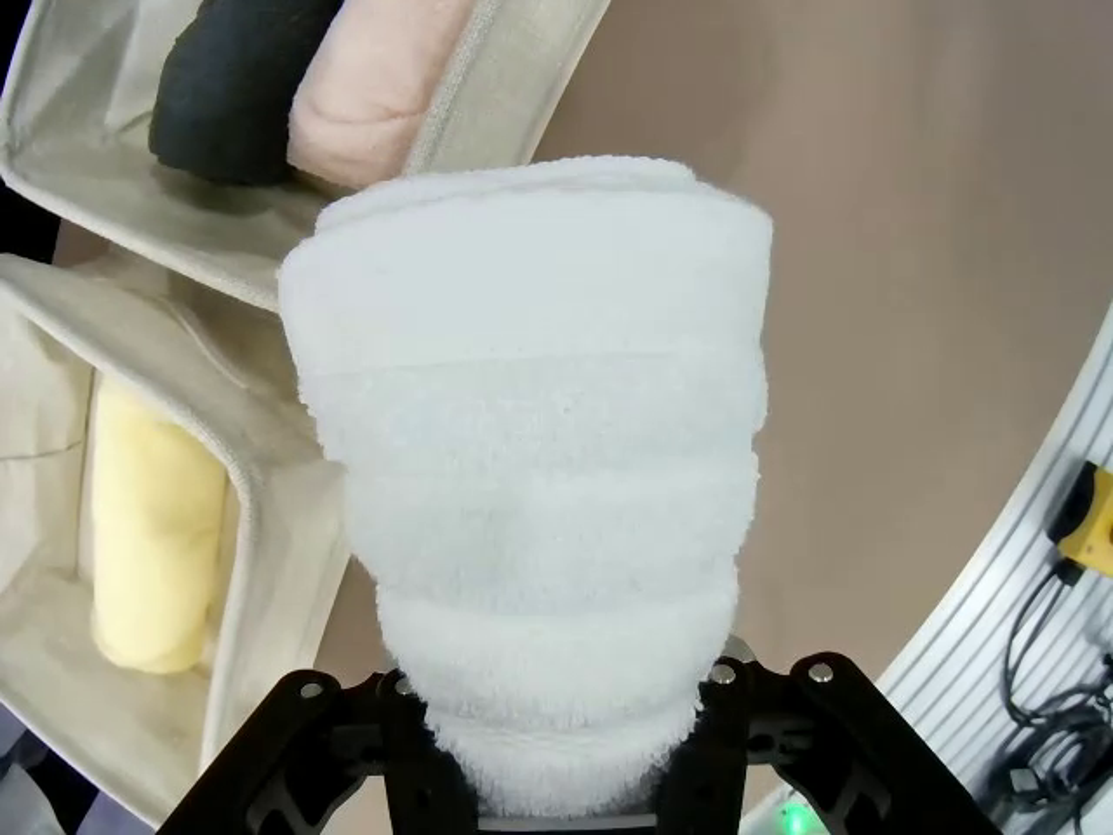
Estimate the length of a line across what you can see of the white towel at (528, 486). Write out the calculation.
Physical span ≈ 6.1 cm
Edges: (345, 486), (755, 486)
Span in pixels = 755 - 345 = 410 px
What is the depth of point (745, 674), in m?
0.10
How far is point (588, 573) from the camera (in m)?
0.08
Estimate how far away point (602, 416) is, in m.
0.08
